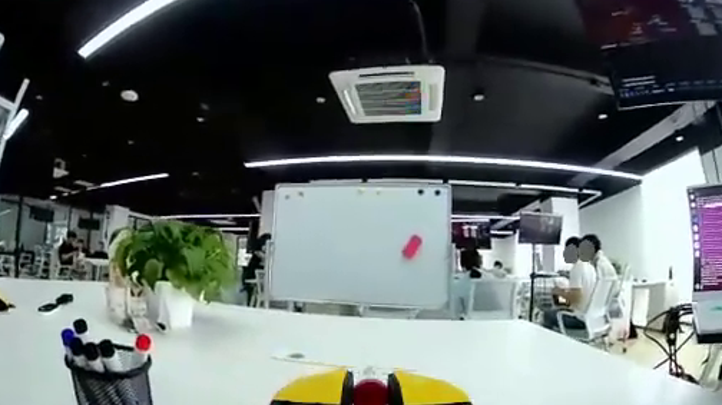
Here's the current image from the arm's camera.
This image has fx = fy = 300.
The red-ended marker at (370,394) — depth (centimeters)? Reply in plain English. The distance from the camera to the red-ended marker at (370,394) is 10.4 centimeters.
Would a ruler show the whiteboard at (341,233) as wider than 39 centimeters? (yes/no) Yes.
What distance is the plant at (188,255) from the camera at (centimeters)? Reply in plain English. Looking through the camera, the plant at (188,255) is about 65.8 centimeters away.
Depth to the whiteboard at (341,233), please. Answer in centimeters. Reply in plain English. The estimated depth of the whiteboard at (341,233) from the camera is 147.8 centimeters.
